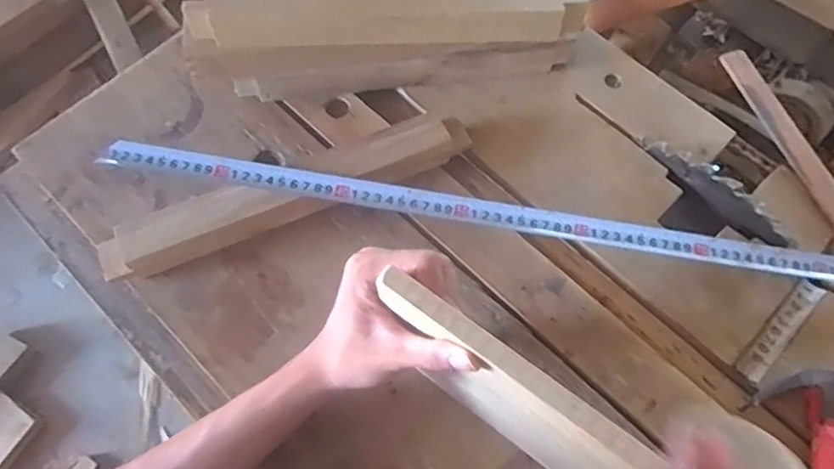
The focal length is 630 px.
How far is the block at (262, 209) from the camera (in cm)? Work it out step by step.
Opposite edges: (101, 262), (464, 127)
Actual size ~ 32.4 cm
Size in the image = sqrt((464 - 101)**2 + (262 - 127)**2) = 387 px
Depth = focal length * actual size / size in the image = 630 * 32.4 / 387 = 52.7 cm
